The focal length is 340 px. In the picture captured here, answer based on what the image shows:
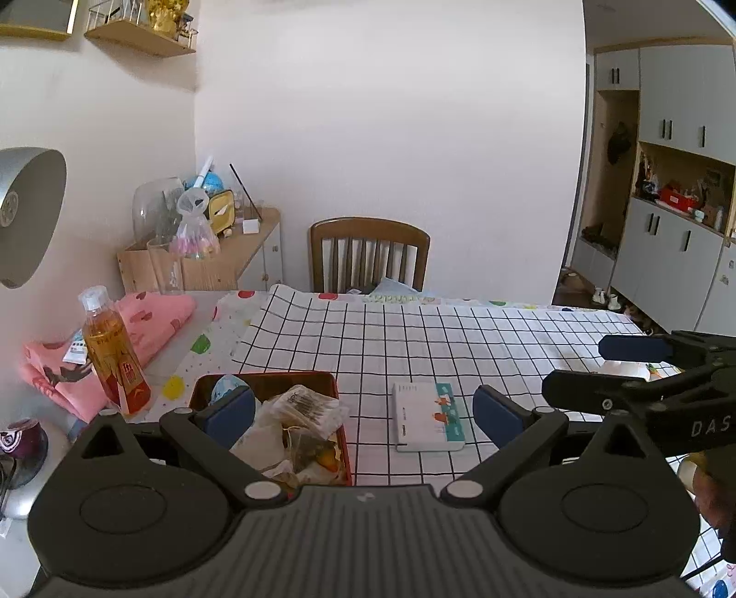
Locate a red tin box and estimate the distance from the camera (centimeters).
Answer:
[343, 442], 33.9 centimeters

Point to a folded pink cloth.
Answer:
(138,336)

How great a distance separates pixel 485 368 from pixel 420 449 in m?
0.219

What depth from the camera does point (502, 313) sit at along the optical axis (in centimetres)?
72.0

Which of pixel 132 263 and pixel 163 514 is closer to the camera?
pixel 163 514

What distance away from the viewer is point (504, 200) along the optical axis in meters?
1.309

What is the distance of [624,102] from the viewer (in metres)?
2.036

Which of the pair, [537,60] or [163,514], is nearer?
[163,514]

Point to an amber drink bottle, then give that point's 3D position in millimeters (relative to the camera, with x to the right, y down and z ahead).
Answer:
(113, 354), at (-333, 64, 365)

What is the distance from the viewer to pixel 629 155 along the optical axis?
2.192m

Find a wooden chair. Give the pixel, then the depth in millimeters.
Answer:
(368, 253), 1345 millimeters

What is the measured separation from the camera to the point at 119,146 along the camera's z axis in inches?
26.53

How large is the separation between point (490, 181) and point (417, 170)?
0.307 meters

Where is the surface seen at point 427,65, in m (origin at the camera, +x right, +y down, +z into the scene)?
(0.237, -0.908, 1.049)

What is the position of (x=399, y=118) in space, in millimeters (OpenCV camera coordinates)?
(131, -706, 1151)

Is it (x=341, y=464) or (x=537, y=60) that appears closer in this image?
(x=341, y=464)

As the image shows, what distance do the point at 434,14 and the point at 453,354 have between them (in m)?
1.259

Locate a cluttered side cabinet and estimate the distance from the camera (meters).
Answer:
(230,244), 0.990 meters

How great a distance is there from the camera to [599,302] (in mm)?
2393

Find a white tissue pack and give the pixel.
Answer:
(428, 416)

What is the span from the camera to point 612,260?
2.348m

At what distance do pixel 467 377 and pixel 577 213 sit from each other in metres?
3.062

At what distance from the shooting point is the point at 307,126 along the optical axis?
1.154m
